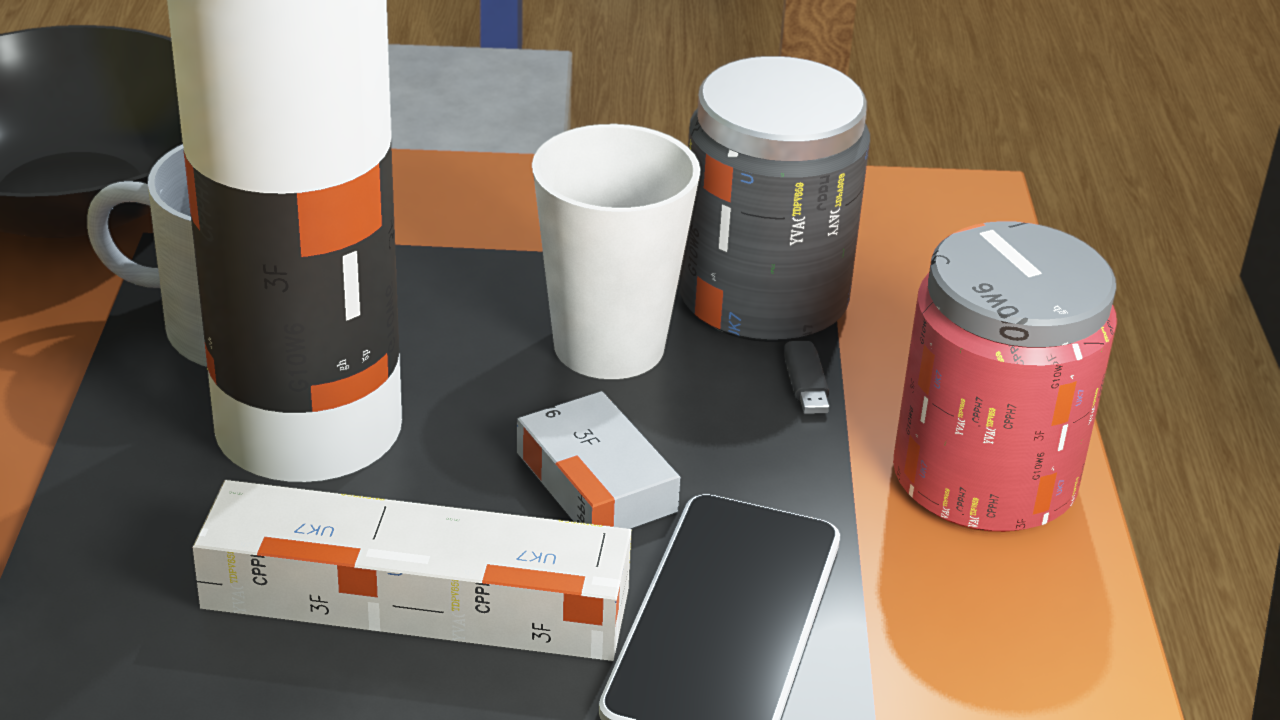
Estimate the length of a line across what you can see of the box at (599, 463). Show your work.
True span ≈ 5.0 cm
Edge pixels: (556, 499), (638, 431)
Span in pixels = √((638 - 556)² + (499 - 431)²) = 107 px
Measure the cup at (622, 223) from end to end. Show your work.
True span ≈ 12.2 cm
Edge pixels: (611, 125), (640, 373)
Span in pixels = √((640 - 611)² + (373 - 125)²) = 250 px
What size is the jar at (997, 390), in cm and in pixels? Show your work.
True span ≈ 13.9 cm
Edge pixels: (967, 527), (1035, 225)
Span in pixels = √((1035 - 967)² + (527 - 225)²) = 310 px
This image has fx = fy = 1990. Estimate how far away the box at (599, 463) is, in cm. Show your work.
Depth = focal length · true span / span in pixels = 1990 · 5.0 / 107 = 93.0 cm
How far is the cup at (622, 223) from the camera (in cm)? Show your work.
Depth = focal length · true span / span in pixels = 1990 · 12.2 / 250 = 97.1 cm
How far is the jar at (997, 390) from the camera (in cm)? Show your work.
Depth = focal length · true span / span in pixels = 1990 · 13.9 / 310 = 89.2 cm
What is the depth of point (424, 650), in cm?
82.9
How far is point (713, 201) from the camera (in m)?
0.975
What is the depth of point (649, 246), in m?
0.932
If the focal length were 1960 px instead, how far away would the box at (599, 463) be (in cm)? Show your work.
Depth = focal length · true span / span in pixels = 1960 · 5.0 / 107 = 91.6 cm
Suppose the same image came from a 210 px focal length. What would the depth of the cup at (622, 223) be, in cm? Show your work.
Depth = focal length · true span / span in pixels = 210 · 12.2 / 250 = 10.2 cm
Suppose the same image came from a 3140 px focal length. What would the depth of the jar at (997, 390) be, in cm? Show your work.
Depth = focal length · true span / span in pixels = 3140 · 13.9 / 310 = 140.8 cm
